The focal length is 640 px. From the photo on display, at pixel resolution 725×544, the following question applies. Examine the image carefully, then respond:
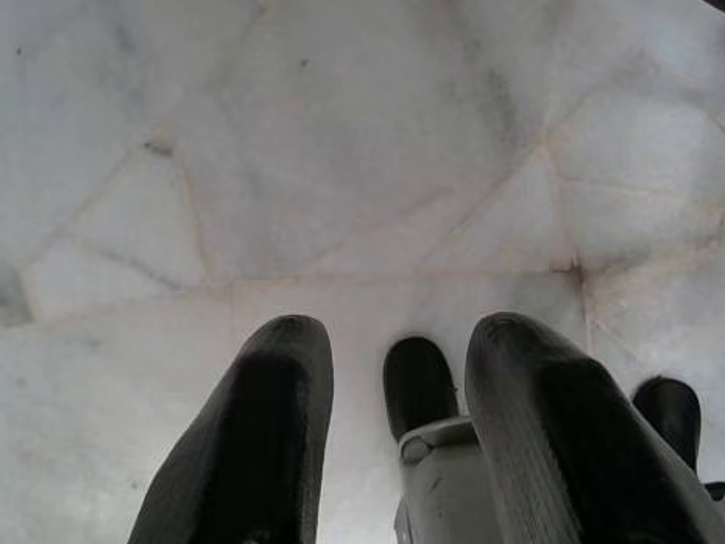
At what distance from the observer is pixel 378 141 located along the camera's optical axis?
2.268 ft

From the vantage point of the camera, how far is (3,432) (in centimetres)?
68.7

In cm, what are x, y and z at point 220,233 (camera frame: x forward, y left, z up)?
(69.0, 15.5, 4.2)

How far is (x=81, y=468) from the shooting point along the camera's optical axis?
2.233 feet

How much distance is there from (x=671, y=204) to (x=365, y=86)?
0.352 meters

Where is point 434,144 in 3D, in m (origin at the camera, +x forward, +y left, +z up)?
(0.689, -0.077, 0.138)

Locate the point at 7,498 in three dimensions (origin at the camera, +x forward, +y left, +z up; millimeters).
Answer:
(682, 393, -250)

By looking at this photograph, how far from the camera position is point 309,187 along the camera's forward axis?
2.263 feet

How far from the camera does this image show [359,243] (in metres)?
0.684

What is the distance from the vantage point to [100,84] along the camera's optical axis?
2.319 ft

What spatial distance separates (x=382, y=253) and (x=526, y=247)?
153 mm

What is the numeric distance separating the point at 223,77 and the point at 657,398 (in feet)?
1.894

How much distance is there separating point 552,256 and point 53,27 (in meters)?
0.612

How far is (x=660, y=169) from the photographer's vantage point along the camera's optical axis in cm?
68.2

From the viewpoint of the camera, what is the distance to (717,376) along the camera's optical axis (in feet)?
2.184

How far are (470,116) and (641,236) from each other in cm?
22.4

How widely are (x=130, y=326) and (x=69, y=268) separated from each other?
0.311 feet

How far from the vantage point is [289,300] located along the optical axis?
682 millimetres
